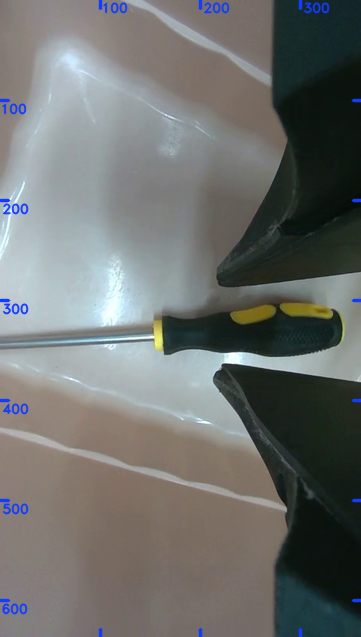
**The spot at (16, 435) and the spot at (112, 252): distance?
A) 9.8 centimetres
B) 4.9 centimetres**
A) 9.8 centimetres

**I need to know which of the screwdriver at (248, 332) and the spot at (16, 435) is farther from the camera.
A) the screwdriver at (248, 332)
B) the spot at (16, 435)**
A) the screwdriver at (248, 332)

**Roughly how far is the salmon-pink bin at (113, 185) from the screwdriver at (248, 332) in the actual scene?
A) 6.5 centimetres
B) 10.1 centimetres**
B) 10.1 centimetres

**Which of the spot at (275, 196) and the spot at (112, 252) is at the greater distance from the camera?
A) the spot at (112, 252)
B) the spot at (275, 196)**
A) the spot at (112, 252)

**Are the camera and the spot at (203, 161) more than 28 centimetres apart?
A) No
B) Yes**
A) No

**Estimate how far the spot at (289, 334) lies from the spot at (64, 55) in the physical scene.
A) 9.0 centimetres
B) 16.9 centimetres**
B) 16.9 centimetres

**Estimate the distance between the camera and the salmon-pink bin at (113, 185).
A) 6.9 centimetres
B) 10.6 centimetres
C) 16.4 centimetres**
C) 16.4 centimetres

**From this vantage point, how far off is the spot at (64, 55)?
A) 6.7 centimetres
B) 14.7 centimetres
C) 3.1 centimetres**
B) 14.7 centimetres

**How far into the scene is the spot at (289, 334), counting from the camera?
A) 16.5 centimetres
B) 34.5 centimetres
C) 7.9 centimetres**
A) 16.5 centimetres

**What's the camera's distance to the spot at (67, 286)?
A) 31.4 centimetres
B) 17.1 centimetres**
B) 17.1 centimetres

